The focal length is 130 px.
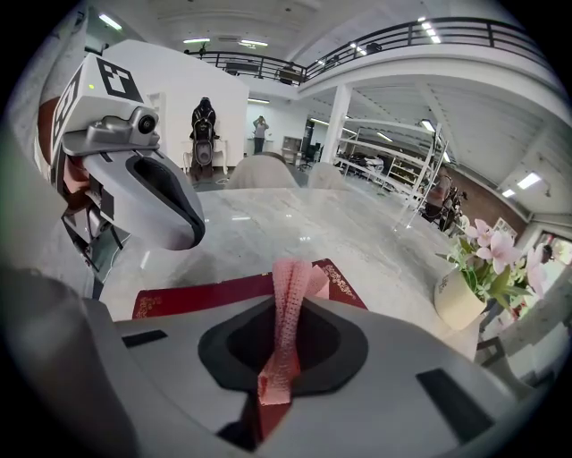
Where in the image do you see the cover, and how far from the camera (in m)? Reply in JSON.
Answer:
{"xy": [204, 300], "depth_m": 0.101}

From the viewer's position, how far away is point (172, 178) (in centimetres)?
9.6

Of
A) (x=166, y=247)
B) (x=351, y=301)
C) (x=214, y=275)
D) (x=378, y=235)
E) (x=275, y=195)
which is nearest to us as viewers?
(x=166, y=247)

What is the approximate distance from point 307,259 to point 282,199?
0.233 meters

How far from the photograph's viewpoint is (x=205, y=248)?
203 mm

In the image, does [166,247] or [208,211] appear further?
[208,211]

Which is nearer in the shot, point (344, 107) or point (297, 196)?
point (297, 196)

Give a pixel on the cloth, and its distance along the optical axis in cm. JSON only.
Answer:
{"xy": [288, 309], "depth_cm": 8.3}

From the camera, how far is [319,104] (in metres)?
3.461

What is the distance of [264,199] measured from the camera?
38.3 cm

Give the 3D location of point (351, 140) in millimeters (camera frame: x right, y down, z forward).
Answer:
(1205, -1667, 2192)

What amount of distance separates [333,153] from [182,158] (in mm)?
3446

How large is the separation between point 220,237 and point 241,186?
1.532ft

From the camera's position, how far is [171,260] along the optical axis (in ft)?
0.549

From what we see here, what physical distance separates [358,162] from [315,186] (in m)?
1.967

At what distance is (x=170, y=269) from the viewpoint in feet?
0.511

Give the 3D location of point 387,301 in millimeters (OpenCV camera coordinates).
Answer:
(158, 119, 172)

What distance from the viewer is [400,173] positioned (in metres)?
4.750

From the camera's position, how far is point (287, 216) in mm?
327
